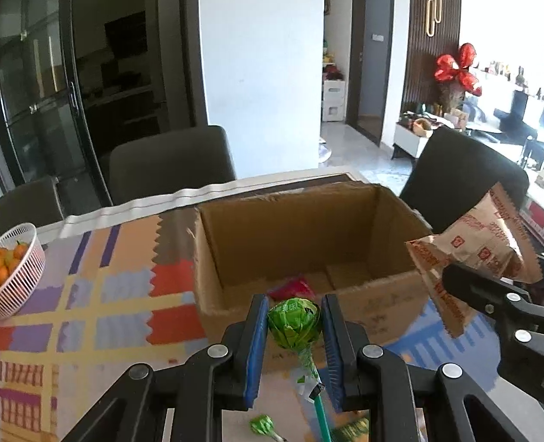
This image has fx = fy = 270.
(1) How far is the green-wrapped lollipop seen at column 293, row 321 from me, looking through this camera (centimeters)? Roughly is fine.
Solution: The depth is 11cm.
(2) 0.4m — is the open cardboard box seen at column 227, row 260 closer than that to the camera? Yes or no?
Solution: Yes.
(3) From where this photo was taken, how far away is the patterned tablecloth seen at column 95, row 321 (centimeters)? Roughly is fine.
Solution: I'd say 34cm.
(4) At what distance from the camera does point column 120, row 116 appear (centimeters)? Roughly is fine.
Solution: It's roughly 271cm from the lens.
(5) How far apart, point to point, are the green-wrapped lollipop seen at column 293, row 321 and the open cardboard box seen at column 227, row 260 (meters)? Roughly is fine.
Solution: 0.25m or so.
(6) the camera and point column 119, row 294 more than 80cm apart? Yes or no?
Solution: No.
